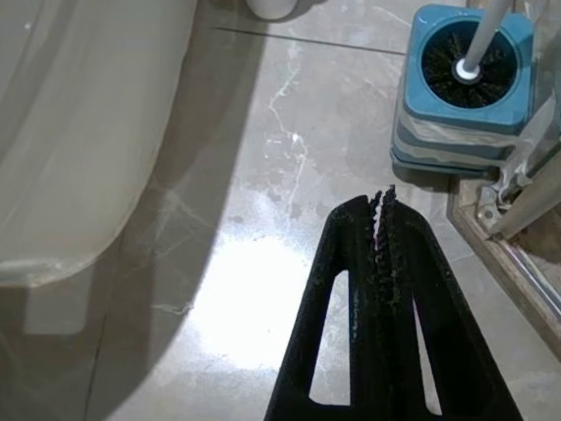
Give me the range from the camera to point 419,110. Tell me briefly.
51.2 cm.
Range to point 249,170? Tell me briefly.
Roughly 69.3 cm.
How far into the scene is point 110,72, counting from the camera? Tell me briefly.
57.7 cm.
